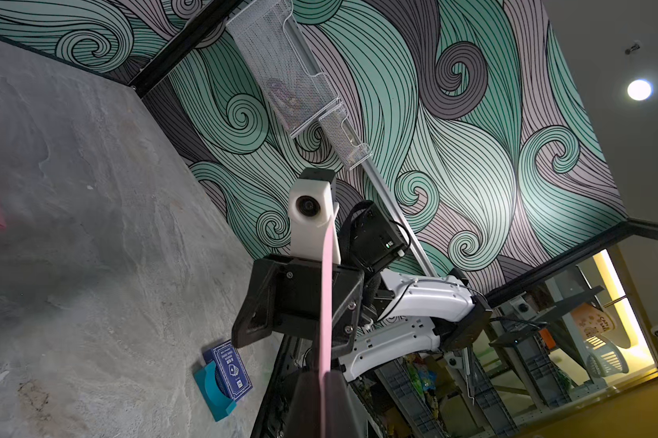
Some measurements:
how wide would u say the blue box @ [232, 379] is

5.4 cm

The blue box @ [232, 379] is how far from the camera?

44.1 cm

